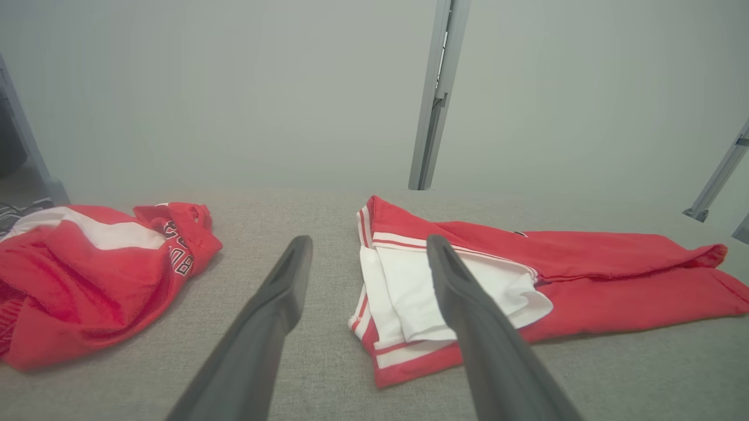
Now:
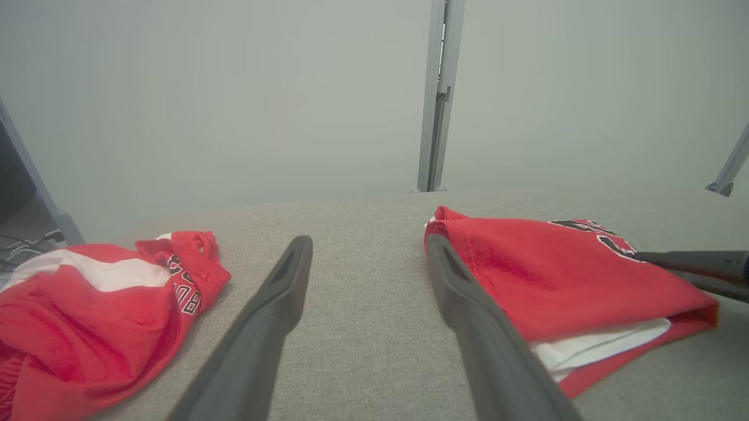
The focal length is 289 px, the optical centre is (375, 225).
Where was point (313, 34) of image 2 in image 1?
[320, 28]
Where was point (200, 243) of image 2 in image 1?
[195, 214]
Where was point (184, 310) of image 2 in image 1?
[176, 270]
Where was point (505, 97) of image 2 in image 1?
[499, 108]
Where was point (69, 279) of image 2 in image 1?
[70, 234]
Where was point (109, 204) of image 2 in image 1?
[103, 176]
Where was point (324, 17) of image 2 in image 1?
[332, 13]
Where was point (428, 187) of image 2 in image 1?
[419, 186]
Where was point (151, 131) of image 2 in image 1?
[151, 107]
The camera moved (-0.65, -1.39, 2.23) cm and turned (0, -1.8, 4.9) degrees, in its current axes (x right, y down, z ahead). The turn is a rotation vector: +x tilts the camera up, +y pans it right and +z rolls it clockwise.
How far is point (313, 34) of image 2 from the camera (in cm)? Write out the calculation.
Same point in image 1: (320, 28)
Lens distortion: small
Corrected for the turn = (320, 28) rotated by (0, 1.8, -4.9) degrees = (313, 34)
Shift in x = 313 - 313 = 0 px, too small to triangulate
Estimated depth ≈ 58.6 cm
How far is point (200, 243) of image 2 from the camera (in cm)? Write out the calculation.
Same point in image 1: (195, 214)
Lens distortion: small
Corrected for the turn = (195, 214) rotated by (0, 1.8, -4.9) degrees = (207, 229)
Shift in y = 229 - 243 = -14 px
Pixels from centre = 229 - 225 = 4 px
Depth = (focal length * move down - pixels from centre * move ahead) / shift = (289 * (-1.39) - 4 * 2.23) / (-14) = (-401.71 - 8.92) / (-14) = -410.63 / (-14) = 29.3 cm
